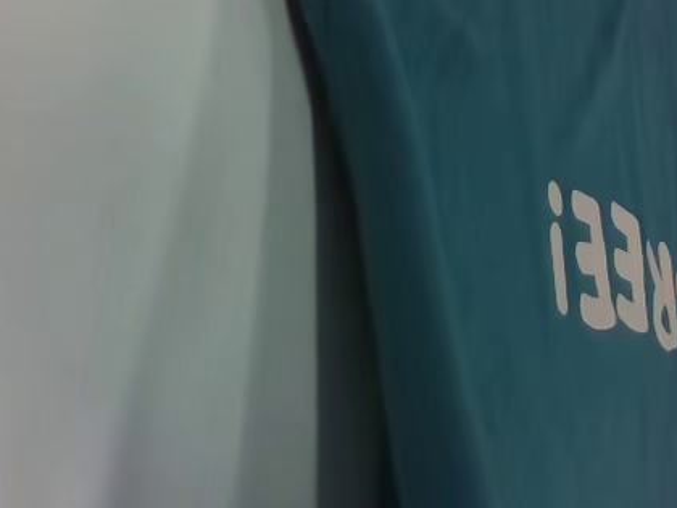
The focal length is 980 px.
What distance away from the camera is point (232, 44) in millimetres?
242

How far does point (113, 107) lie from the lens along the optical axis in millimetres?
205

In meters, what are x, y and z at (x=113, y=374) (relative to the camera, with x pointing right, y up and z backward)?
(-0.045, -0.024, -0.193)

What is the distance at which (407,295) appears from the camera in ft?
0.841

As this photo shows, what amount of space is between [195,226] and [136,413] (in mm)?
46

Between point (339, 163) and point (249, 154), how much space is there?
40mm

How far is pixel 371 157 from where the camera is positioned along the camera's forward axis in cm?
26.4

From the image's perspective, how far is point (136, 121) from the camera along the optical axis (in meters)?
0.210

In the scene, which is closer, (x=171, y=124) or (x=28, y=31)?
(x=28, y=31)

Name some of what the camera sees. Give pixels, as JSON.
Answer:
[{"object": "shirt", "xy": [524, 134]}]

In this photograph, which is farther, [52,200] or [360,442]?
[360,442]

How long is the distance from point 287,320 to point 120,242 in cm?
5.7

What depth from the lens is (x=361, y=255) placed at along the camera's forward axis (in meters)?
0.268

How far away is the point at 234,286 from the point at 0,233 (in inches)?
2.53

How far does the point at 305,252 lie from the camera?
0.253 m

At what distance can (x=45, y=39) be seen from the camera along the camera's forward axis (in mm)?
193

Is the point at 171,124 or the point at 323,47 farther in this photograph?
the point at 323,47

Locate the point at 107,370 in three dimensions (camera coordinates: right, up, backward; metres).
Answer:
(-0.046, -0.023, -0.192)
